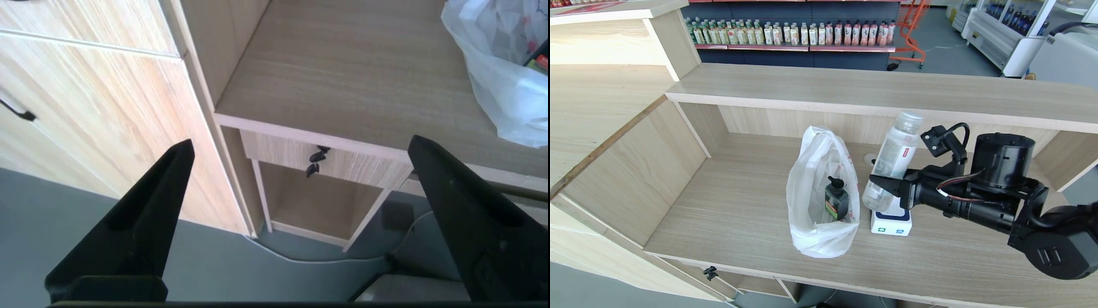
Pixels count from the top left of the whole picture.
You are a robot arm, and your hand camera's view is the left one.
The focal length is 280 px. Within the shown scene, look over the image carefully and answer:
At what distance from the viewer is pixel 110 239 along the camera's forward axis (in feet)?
0.263

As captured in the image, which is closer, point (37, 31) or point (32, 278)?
point (37, 31)

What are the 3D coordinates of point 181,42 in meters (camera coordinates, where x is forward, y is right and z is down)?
(0.330, -0.109, -0.141)

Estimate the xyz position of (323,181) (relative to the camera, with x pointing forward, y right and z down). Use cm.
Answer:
(105.0, 19.2, 7.6)

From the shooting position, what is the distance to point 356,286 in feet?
3.197

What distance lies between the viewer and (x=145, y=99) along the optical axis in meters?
0.430

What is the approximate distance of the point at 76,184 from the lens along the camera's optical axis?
1088mm

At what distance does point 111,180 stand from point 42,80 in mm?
455

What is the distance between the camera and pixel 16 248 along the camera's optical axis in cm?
113.7

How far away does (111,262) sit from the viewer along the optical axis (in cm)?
7.5

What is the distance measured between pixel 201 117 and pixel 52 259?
1.120 m

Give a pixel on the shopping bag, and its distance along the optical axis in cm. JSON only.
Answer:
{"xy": [505, 77], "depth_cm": 35.5}

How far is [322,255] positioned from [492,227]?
3.341ft

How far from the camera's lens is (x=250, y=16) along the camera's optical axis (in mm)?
508

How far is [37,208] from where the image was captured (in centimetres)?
122.6

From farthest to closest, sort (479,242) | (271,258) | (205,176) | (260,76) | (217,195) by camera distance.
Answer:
(271,258) > (217,195) > (205,176) > (260,76) > (479,242)

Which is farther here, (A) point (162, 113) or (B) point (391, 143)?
(A) point (162, 113)

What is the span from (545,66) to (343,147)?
1.078ft
